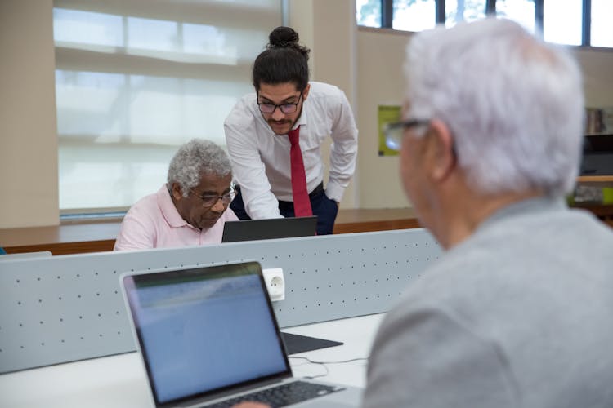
What's the end-to-end length of the black eyeglasses seen at 281,107?
[A] 0.07 m [B] 0.04 m [C] 0.24 m [D] 0.13 m
D
Width of the white dress shirt seen at 273,149 greater than 0.63 m?
[A] Yes [B] No
B
Identify whichever of the white dress shirt seen at 273,149 and the eyeglasses with thin frames seen at 399,131 lies farther from the camera.
[A] the white dress shirt [B] the eyeglasses with thin frames
A
